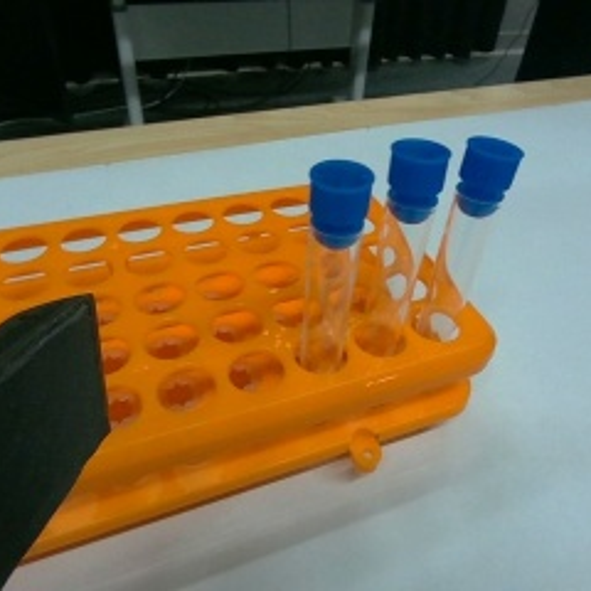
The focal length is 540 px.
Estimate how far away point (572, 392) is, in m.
0.237
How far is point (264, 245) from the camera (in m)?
0.228
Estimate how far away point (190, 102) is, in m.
1.913
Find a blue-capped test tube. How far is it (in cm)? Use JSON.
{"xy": [417, 166], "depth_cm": 13.9}
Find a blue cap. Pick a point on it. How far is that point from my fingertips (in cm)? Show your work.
Where the fingertips would meet: pixel (360, 331), depth: about 11.4 cm
Blue cap: pixel (343, 178), depth: about 13.6 cm
Forward = object depth - fingertip depth = 13.6 - 11.4 = 2.2 cm
Right of the fingertips: about -0.2 cm
Down from the fingertips: about -3.7 cm
Total distance = sqrt(forward^2 + right^2 + down^2) = sqrt(2.2^2 + (-0.2)^2 + (-3.7)^2) = 4.3 cm
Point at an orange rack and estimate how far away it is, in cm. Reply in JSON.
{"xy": [225, 417], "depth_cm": 15.9}
